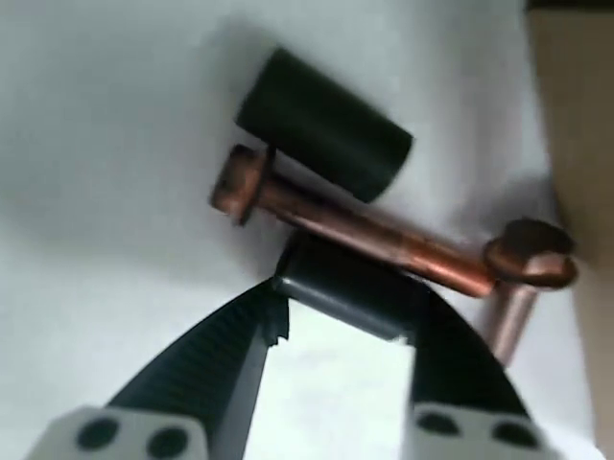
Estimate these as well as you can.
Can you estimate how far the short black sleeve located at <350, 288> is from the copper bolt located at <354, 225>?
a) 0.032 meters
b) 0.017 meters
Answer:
b)
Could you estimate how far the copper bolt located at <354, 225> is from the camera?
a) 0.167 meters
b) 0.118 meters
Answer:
b)
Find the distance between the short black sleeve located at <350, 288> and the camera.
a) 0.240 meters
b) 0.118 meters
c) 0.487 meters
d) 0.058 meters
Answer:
b)
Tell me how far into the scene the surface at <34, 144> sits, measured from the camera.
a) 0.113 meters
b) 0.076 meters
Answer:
a)
